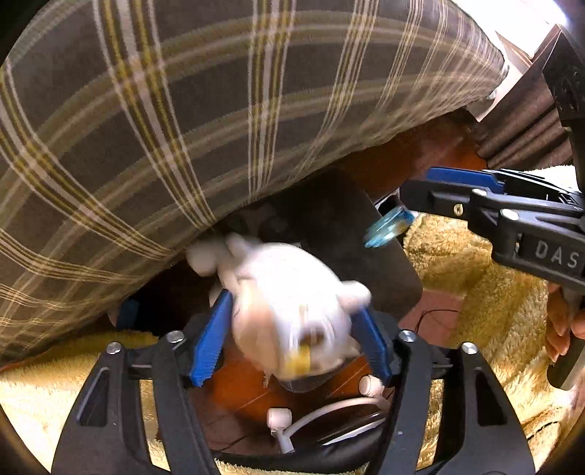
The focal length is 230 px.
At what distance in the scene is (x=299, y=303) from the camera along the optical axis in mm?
79

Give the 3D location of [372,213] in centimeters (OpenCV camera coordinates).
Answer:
(9.1, -2.5, 24.7)

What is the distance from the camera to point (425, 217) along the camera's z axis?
313 millimetres

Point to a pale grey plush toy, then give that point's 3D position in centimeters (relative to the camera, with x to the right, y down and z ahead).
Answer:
(289, 307), at (-0.1, 2.6, 7.8)

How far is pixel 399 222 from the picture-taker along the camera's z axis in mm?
152

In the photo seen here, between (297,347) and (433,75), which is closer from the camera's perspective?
(297,347)

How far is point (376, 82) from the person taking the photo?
0.092 metres

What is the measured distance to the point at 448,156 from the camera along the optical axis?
68.7 centimetres

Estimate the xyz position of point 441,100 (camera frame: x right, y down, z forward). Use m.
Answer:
(0.174, -0.159, 0.185)

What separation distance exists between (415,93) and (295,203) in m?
0.158

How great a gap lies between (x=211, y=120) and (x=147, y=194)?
0.131ft

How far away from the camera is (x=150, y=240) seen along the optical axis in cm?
10.8

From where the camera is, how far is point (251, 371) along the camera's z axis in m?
0.357

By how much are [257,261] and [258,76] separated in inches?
2.78

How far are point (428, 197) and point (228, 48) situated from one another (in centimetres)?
10.7

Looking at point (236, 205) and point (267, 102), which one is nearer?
point (267, 102)

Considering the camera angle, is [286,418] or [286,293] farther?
[286,418]

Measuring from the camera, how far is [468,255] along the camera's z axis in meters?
0.217
